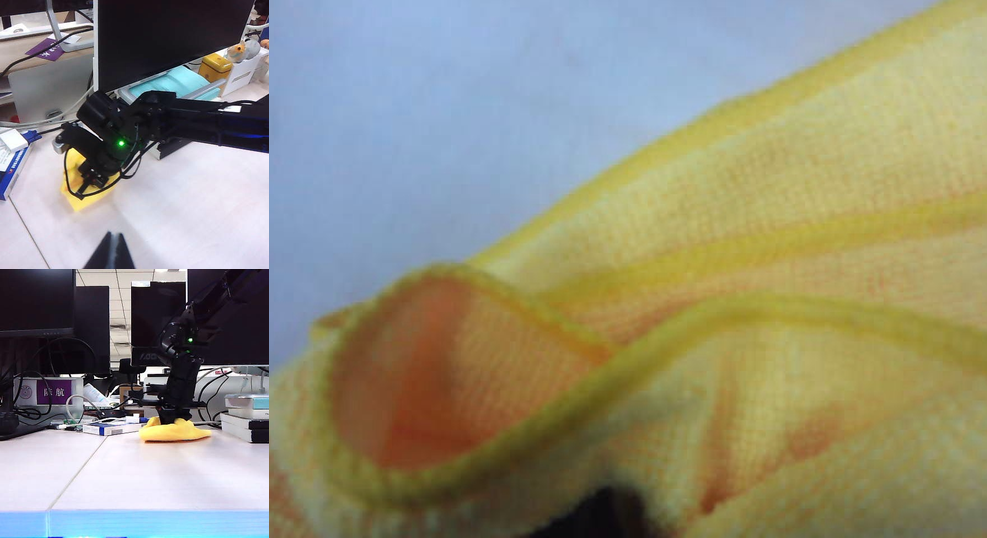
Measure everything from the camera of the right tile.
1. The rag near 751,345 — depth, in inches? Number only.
3.8
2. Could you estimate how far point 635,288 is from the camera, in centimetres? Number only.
10.1
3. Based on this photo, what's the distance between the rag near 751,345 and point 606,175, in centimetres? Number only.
4.2
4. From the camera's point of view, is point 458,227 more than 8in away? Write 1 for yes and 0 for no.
0
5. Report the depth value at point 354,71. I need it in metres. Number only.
0.107
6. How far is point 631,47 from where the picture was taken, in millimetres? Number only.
108
